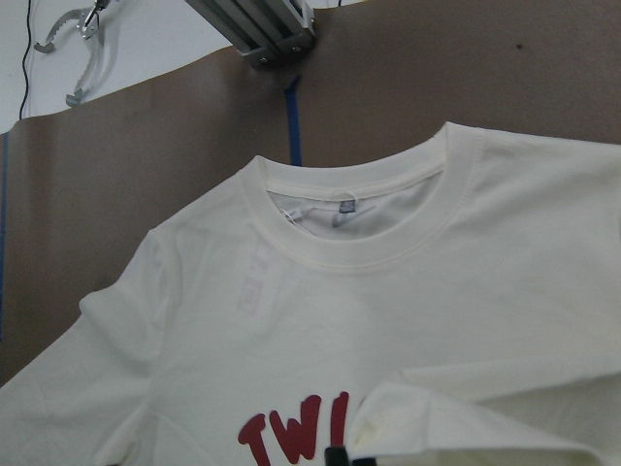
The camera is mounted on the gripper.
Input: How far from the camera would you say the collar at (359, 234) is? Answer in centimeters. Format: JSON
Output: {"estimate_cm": 35.6}
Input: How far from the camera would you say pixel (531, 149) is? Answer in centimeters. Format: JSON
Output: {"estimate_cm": 31.3}
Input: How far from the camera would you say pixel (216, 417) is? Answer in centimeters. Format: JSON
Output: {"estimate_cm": 38.1}
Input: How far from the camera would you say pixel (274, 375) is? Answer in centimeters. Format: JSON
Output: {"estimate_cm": 36.7}
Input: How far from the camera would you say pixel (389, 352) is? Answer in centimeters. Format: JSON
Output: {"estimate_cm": 32.9}
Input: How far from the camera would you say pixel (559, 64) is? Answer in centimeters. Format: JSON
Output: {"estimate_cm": 31.3}
